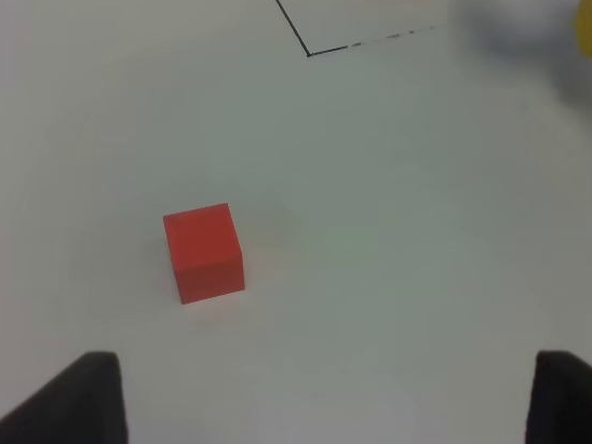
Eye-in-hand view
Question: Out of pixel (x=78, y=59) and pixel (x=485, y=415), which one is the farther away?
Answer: pixel (x=78, y=59)

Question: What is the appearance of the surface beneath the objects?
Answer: It is a smooth, pale grey or whitish surface.

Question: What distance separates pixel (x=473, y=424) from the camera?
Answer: 363 mm

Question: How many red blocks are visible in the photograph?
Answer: One red block

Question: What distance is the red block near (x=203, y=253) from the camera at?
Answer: 381 mm

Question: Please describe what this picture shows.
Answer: A red block rests on a pale, smooth surface marked with thin black lines, with dark gripper tips visible at the lower corners and part of a yellow object at the upper right edge.

